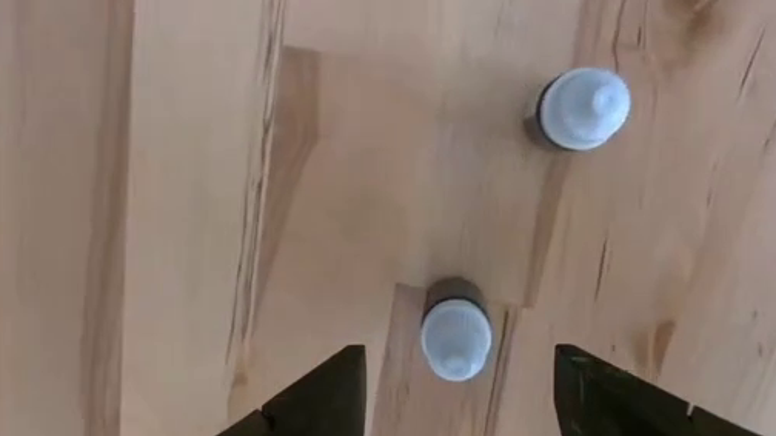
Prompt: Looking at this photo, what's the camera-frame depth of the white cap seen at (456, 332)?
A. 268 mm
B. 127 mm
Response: B. 127 mm

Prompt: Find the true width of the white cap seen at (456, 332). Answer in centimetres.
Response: 1.8 cm.

